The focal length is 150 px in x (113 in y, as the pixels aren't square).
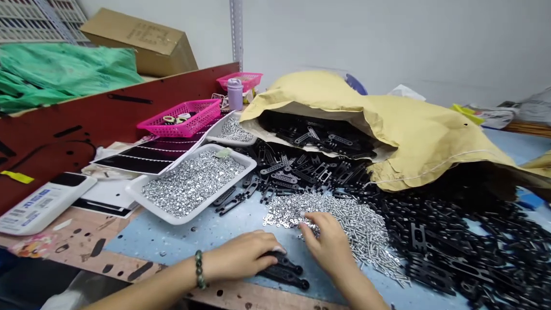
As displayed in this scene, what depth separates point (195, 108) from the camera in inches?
24.92

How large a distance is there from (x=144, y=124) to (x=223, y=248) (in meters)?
0.51

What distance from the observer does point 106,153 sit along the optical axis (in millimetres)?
375

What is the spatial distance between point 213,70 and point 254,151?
63.6cm

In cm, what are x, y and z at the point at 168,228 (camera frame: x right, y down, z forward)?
(-21.9, 20.1, 29.8)

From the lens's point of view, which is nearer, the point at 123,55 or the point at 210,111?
the point at 210,111

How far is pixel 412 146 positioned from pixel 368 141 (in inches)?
4.53

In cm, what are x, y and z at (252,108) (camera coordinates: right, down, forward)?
(-6.5, -17.4, 43.0)

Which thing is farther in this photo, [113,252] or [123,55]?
[123,55]

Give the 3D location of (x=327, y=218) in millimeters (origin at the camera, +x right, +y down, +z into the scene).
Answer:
(91, 151, 269)

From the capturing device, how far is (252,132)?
16.52 inches

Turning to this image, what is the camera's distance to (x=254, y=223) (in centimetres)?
33.1

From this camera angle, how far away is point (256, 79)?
87.7 centimetres

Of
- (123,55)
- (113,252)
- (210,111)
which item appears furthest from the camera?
(123,55)

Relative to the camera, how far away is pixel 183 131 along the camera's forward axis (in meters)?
0.45

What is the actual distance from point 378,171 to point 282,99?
1.271 feet

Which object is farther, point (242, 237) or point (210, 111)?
point (210, 111)

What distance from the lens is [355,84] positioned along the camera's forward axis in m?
1.16

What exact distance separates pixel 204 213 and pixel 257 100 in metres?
0.41

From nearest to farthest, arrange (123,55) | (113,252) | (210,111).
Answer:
1. (113,252)
2. (210,111)
3. (123,55)

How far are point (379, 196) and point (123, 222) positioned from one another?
23.32 inches

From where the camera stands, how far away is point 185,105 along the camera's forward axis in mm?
606

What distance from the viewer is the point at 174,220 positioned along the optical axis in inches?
10.36
